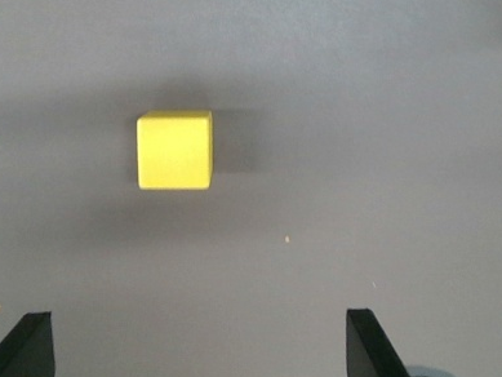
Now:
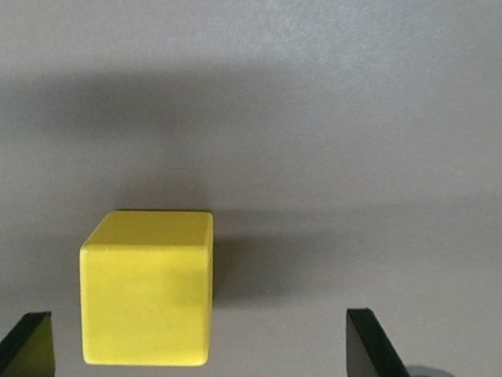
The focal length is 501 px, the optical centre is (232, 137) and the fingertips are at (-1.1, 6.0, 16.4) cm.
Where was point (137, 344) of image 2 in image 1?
[169, 175]
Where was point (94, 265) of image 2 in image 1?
[146, 128]
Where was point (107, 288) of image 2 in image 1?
[153, 142]
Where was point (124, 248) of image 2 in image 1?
[163, 119]
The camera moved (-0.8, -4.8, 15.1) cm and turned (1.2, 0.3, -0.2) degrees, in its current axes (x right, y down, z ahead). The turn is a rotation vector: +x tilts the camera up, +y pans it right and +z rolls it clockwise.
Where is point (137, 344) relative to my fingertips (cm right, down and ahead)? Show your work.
In image 1: (169, 175)
Lens distortion: small
Corrected for the turn = (169, 175) rotated by (-1.2, -0.3, 0.2) degrees = (166, 185)
Disparity in y = 185 − 344 = -159 px
Pixels from centre = 185 − 137 = 48 px
Depth = (focal length × move down − pixels from centre × move ahead) / disparity = (501 × (-4.8) − 48 × 15.1) / (-159) = (-2404.8 − 724.8) / (-159) = -3129.6 / (-159) = 19.7 cm
Right of the camera = (x − centre x) × depth / focal length = (137 − 232) × 19.7 / 501 = -3.7 cm
Down from the camera = (y − centre y) × depth / focal length = (344 − 137) × 19.7 / 501 = 8.1 cm
From the fingertips = (right, down, depth) − fingertips = (-3.7, 8.1, 19.7) − (-1.1, 6.0, 16.4) = (-2.6, 2.1, 3.3) cm
If I closed now, would that point be between the fingertips? no
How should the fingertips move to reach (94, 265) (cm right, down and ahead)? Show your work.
In image 1: (146, 128)
Lens distortion: small
Corrected for the turn = (146, 128) rotated by (-1.2, -0.3, 0.2) degrees = (143, 138)
Disparity in y = 138 − 265 = -127 px
Pixels from centre = 138 − 137 = 1 px
Depth = (focal length × move down − pixels from centre × move ahead) / disparity = (501 × (-4.8) − 1 × 15.1) / (-127) = (-2404.8 − 15.1) / (-127) = -2419.9 / (-127) = 19.1 cm
Right of the camera = (x − centre x) × depth / focal length = (94 − 232) × 19.1 / 501 = -5.3 cm
Down from the camera = (y − centre y) × depth / focal length = (265 − 137) × 19.1 / 501 = 4.9 cm
From the fingertips = (right, down, depth) − fingertips = (-5.3, 4.9, 19.1) − (-1.1, 6.0, 16.4) = (-4.2, -1.1, 2.7) cm
If I closed now, would that point be between the fingertips? no
